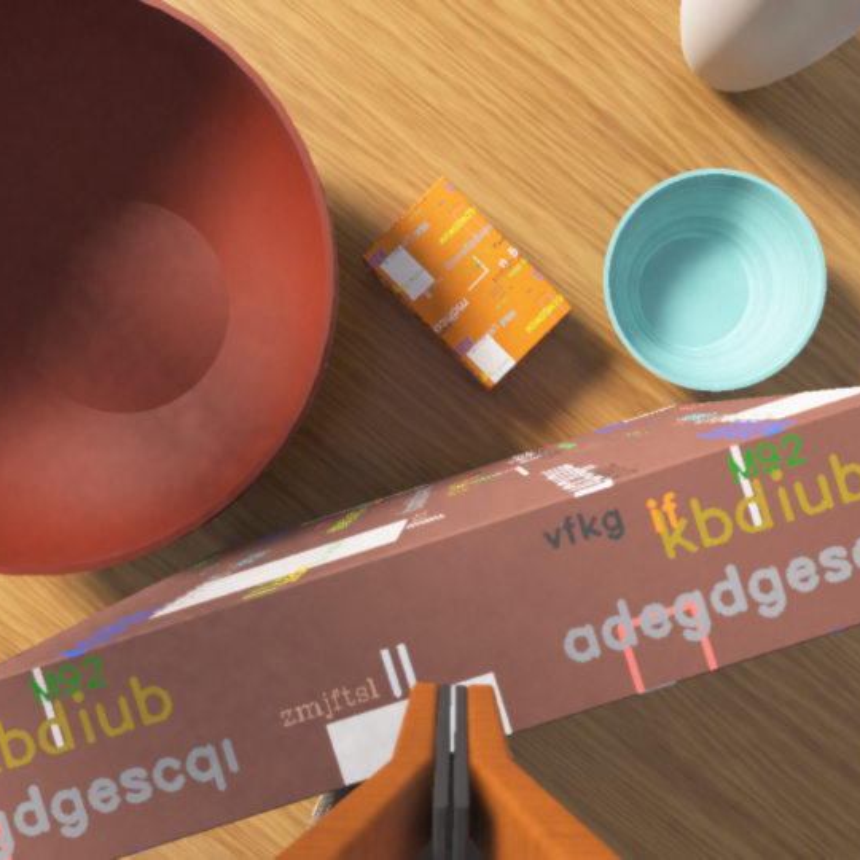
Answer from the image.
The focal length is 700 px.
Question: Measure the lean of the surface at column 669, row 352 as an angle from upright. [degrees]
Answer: 39

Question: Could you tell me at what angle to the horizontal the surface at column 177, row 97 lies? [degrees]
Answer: 43

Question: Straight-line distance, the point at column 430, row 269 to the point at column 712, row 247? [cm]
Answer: 14.6

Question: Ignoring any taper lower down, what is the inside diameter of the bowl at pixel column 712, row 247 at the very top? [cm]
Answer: 10.0

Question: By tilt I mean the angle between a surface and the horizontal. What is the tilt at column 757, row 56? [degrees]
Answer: 83

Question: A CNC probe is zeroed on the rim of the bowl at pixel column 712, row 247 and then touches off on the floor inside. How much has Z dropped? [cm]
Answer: 2.9

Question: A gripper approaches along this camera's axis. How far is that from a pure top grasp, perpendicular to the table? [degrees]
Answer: 2

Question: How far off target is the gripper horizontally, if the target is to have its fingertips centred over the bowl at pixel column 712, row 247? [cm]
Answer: 17.5

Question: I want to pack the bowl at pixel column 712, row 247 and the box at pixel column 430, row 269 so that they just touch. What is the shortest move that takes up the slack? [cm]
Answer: 1.6

